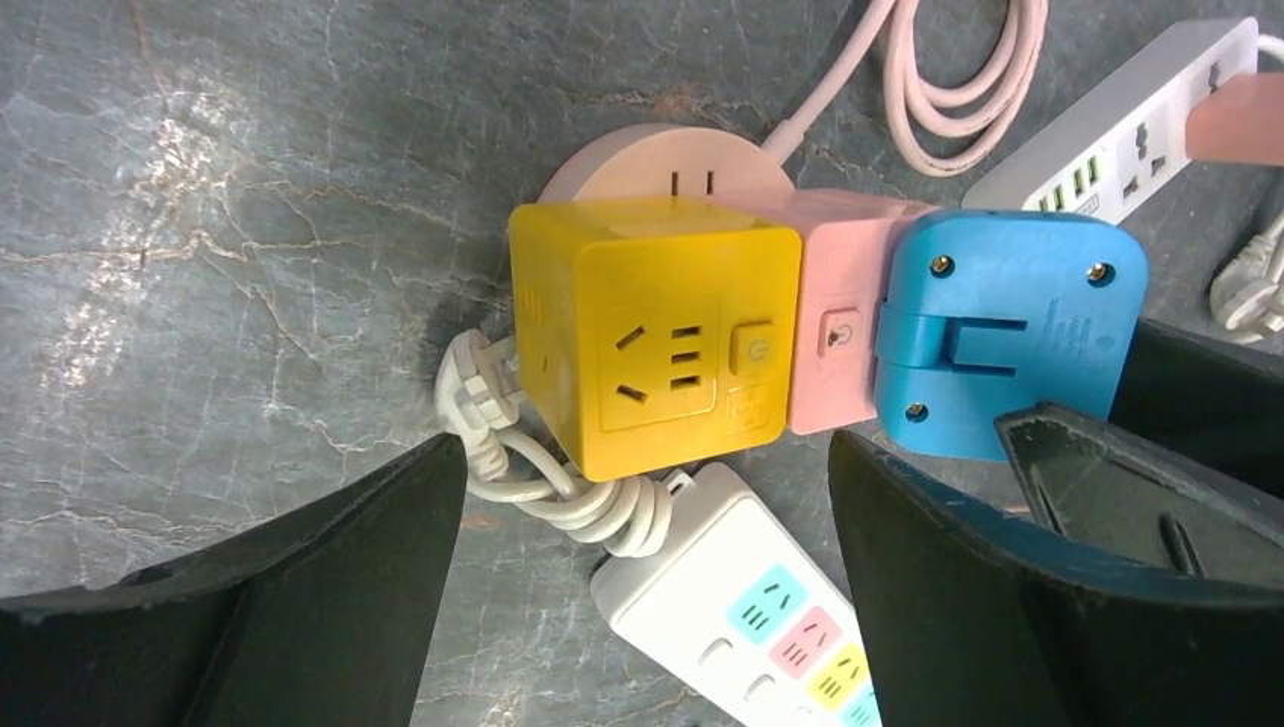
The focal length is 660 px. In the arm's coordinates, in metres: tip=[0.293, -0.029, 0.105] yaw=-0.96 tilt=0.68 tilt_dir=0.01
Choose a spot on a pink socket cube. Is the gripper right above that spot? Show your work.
Pink socket cube: pixel (848, 223)
Spot straight below the gripper: (628, 432)
Gap right in the picture: about 0.058 m
Gap up in the picture: about 0.047 m
Picture right, in the arm's axes = (cos(yaw), sin(yaw)) = (cos(-0.96), sin(-0.96)) = (0.574, -0.819)
Picture up, in the arm's axes = (-sin(yaw), cos(yaw)) = (0.819, 0.574)
Move = gap right * picture right + gap up * picture up = 0.058 * (0.574, -0.819) + 0.047 * (0.819, 0.574) = (0.072, -0.021) m
Target = tip + move = (0.293, -0.029) + (0.072, -0.021) = (0.365, -0.050) m
Distance to move = sqrt(0.072^2 + (-0.021)^2) = 0.075 m
Lined up (within 0.02 m)? 0.075 >= 0.02, so no
